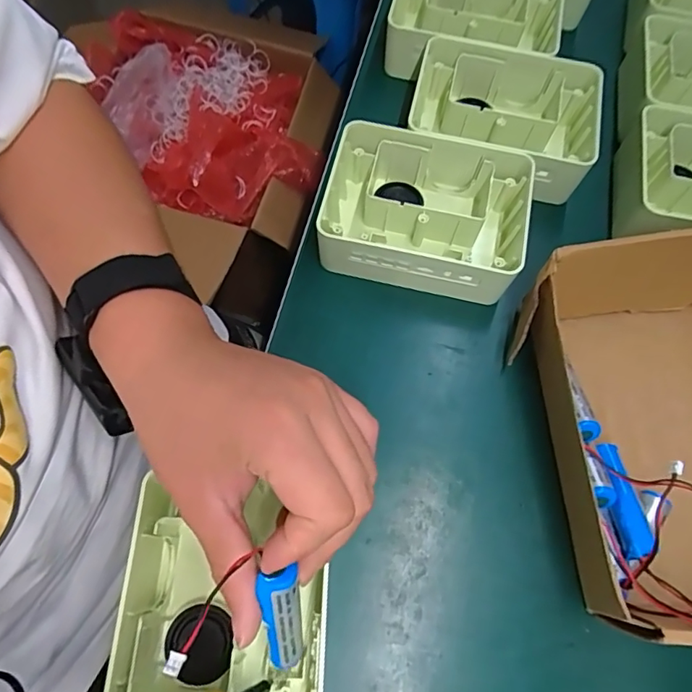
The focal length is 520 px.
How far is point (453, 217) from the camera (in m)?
0.356
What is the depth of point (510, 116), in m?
0.391
